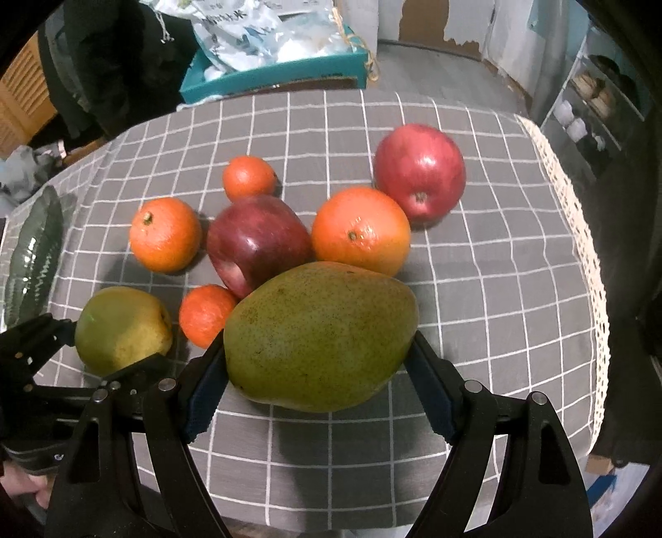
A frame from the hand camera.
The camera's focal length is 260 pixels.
Operator: What's the depth to the large orange at column 360, row 229? Round it.
Robot: 14 cm
Operator: Need depth of the desk at column 517, row 231 from the camera. Round it.
Robot: 18 cm
Operator: Is it the case that the dark red apple at column 256, row 244 lies farther from the camera than the longer green pear at column 320, row 335?
Robot: yes
Operator: How far does the point at column 162, row 336 lie from the point of view of this shot? Round it.
Robot: 14 cm
Operator: For this image, determine the depth of the small orange at column 205, row 314. Round it.
Robot: 15 cm
Operator: Say how much deeper the point at column 482, row 111 sits than the point at column 301, row 483. Round it.
Robot: 9 cm
